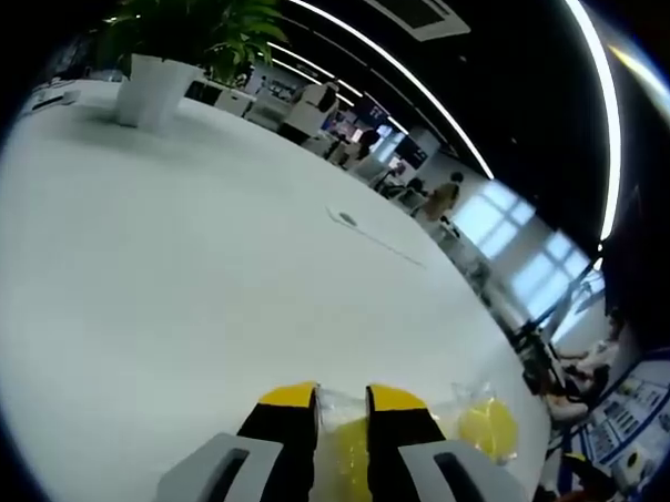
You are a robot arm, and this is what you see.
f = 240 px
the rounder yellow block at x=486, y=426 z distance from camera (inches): 5.6
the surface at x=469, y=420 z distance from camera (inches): 6.2
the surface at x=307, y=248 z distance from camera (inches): 11.0
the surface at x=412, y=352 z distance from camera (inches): 9.3
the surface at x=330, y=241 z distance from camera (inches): 13.1
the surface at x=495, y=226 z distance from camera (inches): 164.4
